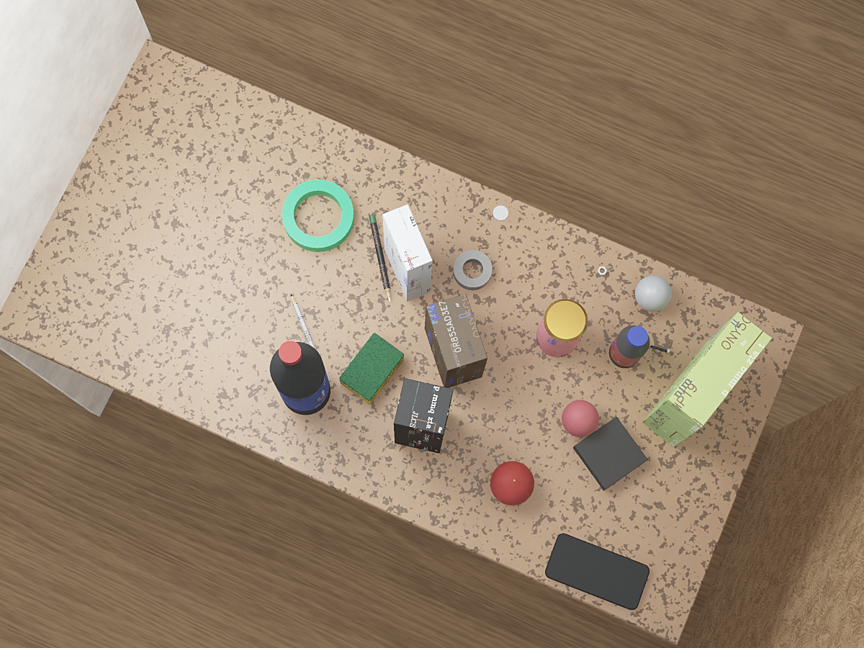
Q1. Is the phone located at (597, 571) more distant from the camera than 1 meter?
A1. yes

Q2. Q: distance between the phone located at (597, 571) and pixel (711, 189), in m? Roughly is fine.
A2. 1.3

Q3. For this image, determine the depth of the box located at (707, 380). Give it in m. Roughly is fine.
A3. 1.9

